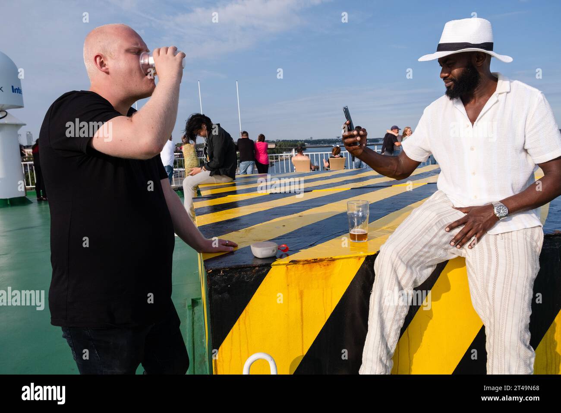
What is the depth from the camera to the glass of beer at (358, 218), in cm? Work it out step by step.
Edges: (358, 200), (358, 242)
Actual size across the view ≈ 24.1 cm
Apparent size = 242 − 200 = 42 px
Focal length ≈ 380 px
Depth = focal length × actual size ÷ apparent size = 380 × 24.1 ÷ 42 = 218.0 cm
